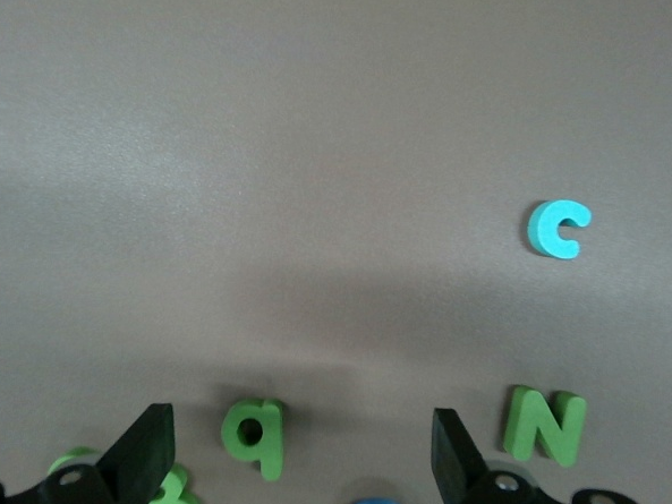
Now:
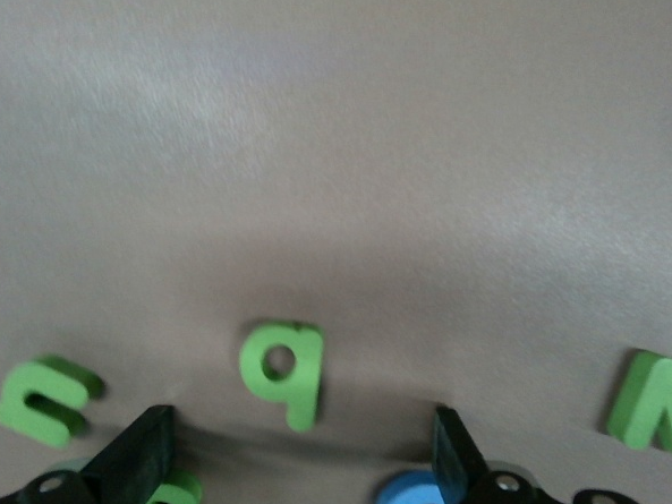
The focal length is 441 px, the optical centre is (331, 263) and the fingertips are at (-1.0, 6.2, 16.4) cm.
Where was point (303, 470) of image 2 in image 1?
out of view
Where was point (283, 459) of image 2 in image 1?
[261, 502]
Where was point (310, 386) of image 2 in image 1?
[276, 445]
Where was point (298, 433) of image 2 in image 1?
[271, 482]
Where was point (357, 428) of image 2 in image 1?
[316, 474]
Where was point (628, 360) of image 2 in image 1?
[510, 394]
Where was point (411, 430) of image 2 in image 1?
[358, 471]
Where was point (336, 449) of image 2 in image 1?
[301, 491]
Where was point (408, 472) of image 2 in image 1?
[360, 501]
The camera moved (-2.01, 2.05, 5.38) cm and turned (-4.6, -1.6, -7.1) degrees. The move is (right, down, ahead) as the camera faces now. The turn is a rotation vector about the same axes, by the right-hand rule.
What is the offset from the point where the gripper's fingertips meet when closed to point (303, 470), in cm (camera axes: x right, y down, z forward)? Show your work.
In image 1: out of view, so can't triangulate
Depth ~ 14.7 cm
Right of the camera = (x - centre x) * depth / focal length = (303 - 331) * 14.7 / 441 = -0.9 cm
Down from the camera = (y - centre y) * depth / focal length = (470 - 263) * 14.7 / 441 = 6.9 cm
From the fingertips = (right, down, depth) - fingertips = (-0.9, 6.9, 14.7) - (-1.0, 6.2, 16.4) = (0.1, 0.7, -1.7) cm
Would the fingertips close on that exact spot? yes
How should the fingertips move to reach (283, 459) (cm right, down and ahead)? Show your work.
In image 1: (261, 502)
Lens distortion: small
With the camera's turn undone = (261, 502) rotated by (4.6, 1.6, 7.1) degrees = (250, 448)
Disparity in x = 250 - 283 = -33 px
Pixels from centre = 250 - 331 = -81 px
Depth = (focal length * move right - pixels from centre * move ahead) / disparity = (441 * (-2.01) - (-81) * 5.38) / (-33) = (-886.41 - (-435.78)) / (-33) = -450.63 / (-33) = 13.7 cm
Right of the camera = (x - centre x) * depth / focal length = (283 - 331) * 13.7 / 441 = -1.5 cm
Down from the camera = (y - centre y) * depth / focal length = (459 - 263) * 13.7 / 441 = 6.1 cm
From the fingertips = (right, down, depth) - fingertips = (-1.5, 6.1, 13.7) - (-1.0, 6.2, 16.4) = (-0.5, -0.1, -2.7) cm
Would the fingertips close on that exact spot? maybe
